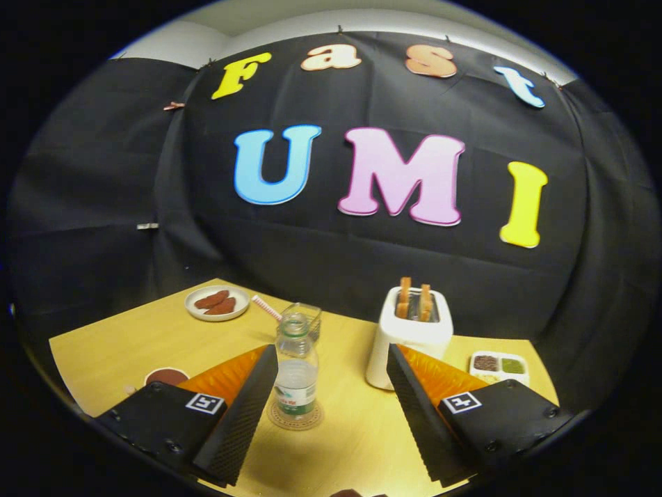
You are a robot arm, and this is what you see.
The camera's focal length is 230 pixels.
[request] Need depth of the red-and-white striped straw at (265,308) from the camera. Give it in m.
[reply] 0.41 m.
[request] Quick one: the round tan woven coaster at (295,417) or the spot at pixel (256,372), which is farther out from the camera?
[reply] The round tan woven coaster at (295,417) lies farther out.
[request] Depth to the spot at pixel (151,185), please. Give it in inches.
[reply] Approximately 33 in.
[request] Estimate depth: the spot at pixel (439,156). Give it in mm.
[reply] The camera is 537 mm from the spot at pixel (439,156).
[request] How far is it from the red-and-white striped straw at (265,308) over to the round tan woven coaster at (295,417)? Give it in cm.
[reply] Best guess: 24 cm.
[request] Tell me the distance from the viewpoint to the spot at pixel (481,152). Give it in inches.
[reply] I'd say 20 in.
